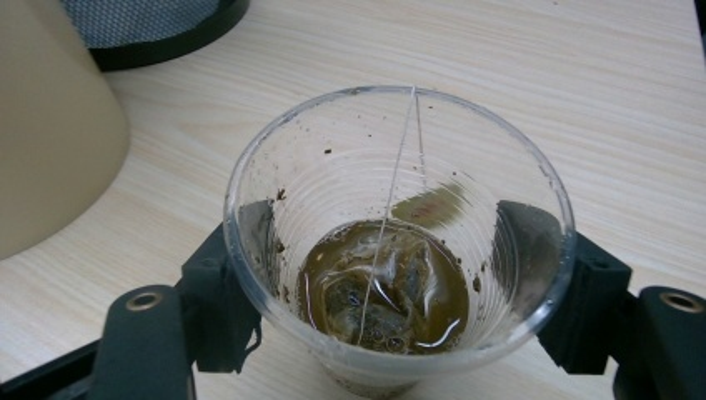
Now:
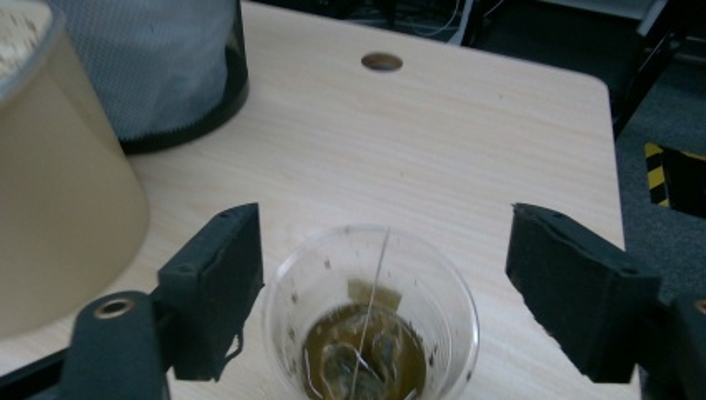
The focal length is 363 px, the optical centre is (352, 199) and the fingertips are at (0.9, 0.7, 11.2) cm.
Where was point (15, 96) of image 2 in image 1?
out of view
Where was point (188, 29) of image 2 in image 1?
out of view
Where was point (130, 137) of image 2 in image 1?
[105, 45]
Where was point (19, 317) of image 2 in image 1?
out of view
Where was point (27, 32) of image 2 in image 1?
out of view
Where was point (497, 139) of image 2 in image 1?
[552, 50]
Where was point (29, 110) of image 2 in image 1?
out of view
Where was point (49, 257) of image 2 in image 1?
out of view
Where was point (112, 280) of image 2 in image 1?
[87, 208]
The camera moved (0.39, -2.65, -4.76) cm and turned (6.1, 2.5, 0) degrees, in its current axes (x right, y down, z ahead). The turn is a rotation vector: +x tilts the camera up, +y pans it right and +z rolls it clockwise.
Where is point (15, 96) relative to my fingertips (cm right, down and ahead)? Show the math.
In image 1: out of view, so can't triangulate
Depth ≈ 14.0 cm
Right of the camera = (x − centre x) × depth ÷ focal length = (15 − 352) × 14.0 ÷ 363 = -13.0 cm
Down from the camera = (y − centre y) × depth ÷ focal length = (96 − 199) × 14.0 ÷ 363 = -4.0 cm
Offset = (right, down, depth) − fingertips = (-13.0, -4.0, 14.0) − (0.9, 0.7, 11.2) = (-13.9, -4.7, 2.8) cm
Is that point where the fingertips would close? no
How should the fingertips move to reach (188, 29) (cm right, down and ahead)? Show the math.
In image 1: out of view, so can't triangulate
Depth ≈ 26.4 cm
Right of the camera ≈ -12.0 cm
Down from the camera ≈ -12.5 cm
Offset = (right, down, depth) − fingertips = (-12.0, -12.5, 26.4) − (0.9, 0.7, 11.2) = (-12.9, -13.2, 15.2) cm
Is that point where the fingertips would close? no
